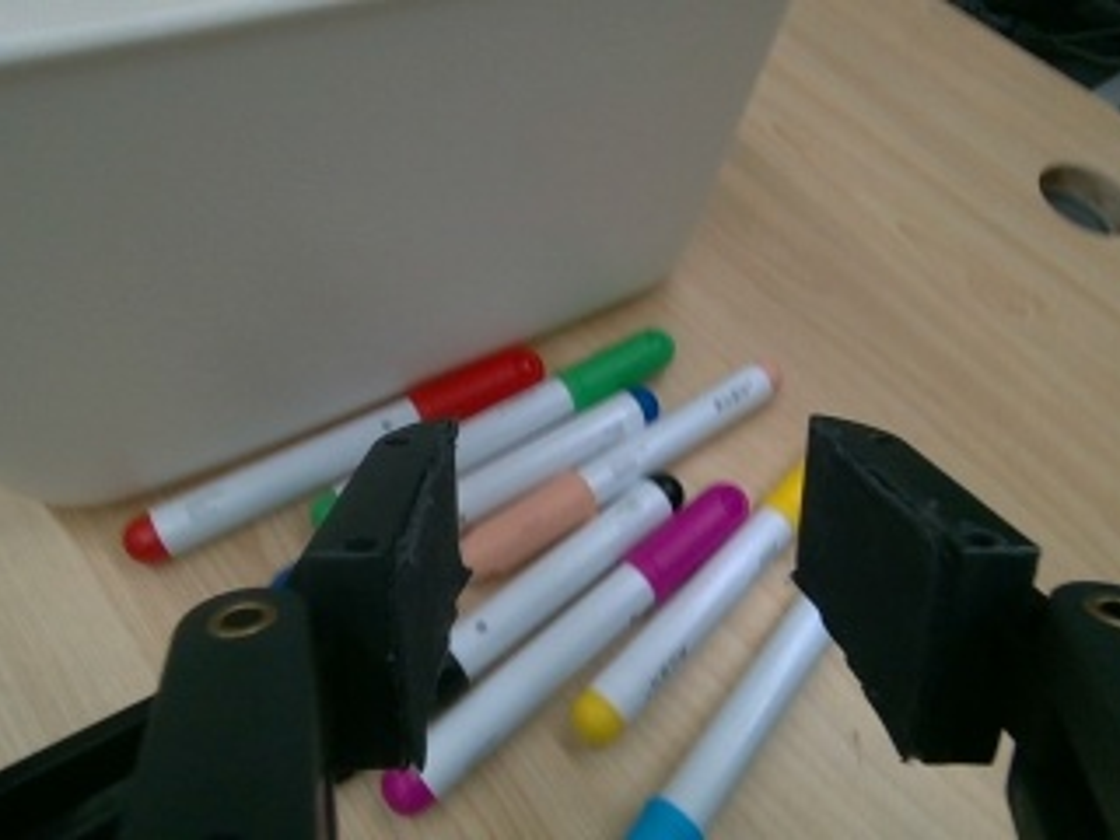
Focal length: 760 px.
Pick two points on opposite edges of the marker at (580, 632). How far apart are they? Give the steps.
Physical span ≈ 13.3 cm
Edge pixels: (390, 801), (741, 490)
Span in pixels = √((741 − 390)² + (801 − 490)²) = 469 px
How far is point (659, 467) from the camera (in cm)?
24.7
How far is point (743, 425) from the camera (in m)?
0.271
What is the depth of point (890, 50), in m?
0.409
